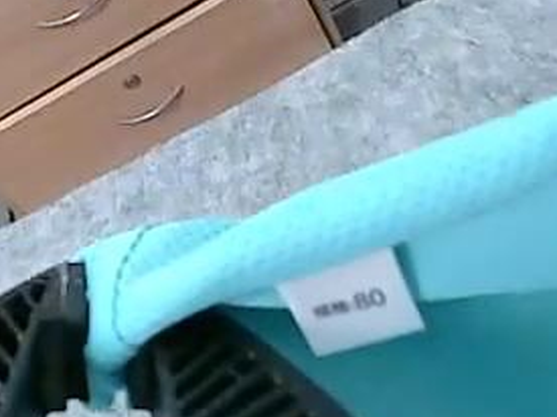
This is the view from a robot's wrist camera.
- For the log: distance between pixel (122, 63) and pixel (71, 349)? In cm, please. Reply in plain English.
- The 3D distance between pixel (122, 63) and pixel (71, 349) comes to 107.5 centimetres.
- Estimate depth: pixel (73, 114). In cm, please. Reply in plain English.
- The photo places pixel (73, 114) at a depth of 119.5 centimetres.
- How far do you reckon pixel (246, 335) is from pixel (533, 39)? In cm, please. Reply in plain English.
- Going straight from pixel (246, 335) to pixel (533, 39) covers 21.1 centimetres.
- Tell me the distance from the camera to pixel (533, 39). In cm, please. Reply in plain English.
- Pixel (533, 39) appears at a camera distance of 29.9 centimetres.
- How far apart, point to point, are pixel (304, 94) and pixel (73, 114)? In cm, please. Reply in plain English.
- The actual distance between pixel (304, 94) and pixel (73, 114) is close to 91.6 centimetres.
